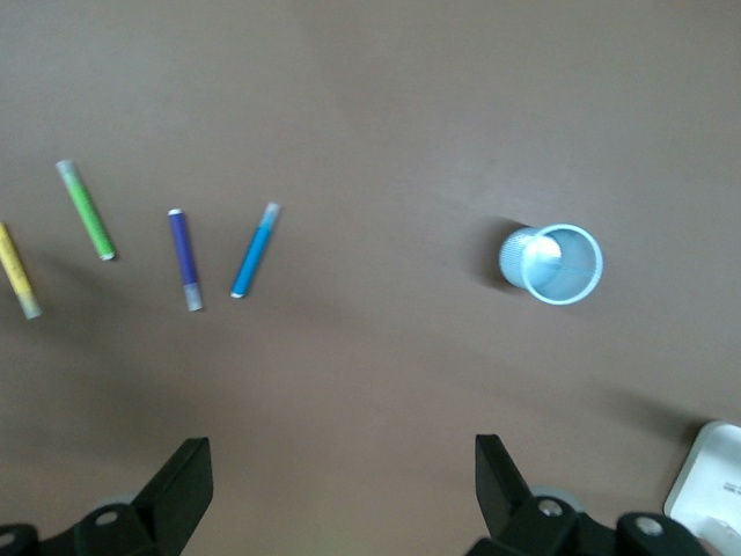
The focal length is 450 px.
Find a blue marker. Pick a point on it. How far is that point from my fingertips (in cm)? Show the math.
Where the fingertips would meet: pixel (343, 443), depth ~ 16.4 cm
Blue marker: pixel (254, 249), depth ~ 57.4 cm
Forward = object depth - fingertip depth = 57.4 - 16.4 = 41.0 cm
Right of the fingertips ~ -14.2 cm
Down from the fingertips ~ -9.8 cm
Straight-line distance = sqrt(forward**2 + right**2 + down**2) = sqrt(41.0**2 + (-14.2)**2 + (-9.8)**2) = 44.5 cm
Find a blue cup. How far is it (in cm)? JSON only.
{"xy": [554, 264], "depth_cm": 58.1}
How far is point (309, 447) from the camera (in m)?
0.63
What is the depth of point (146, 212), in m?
0.58
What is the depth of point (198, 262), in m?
0.59
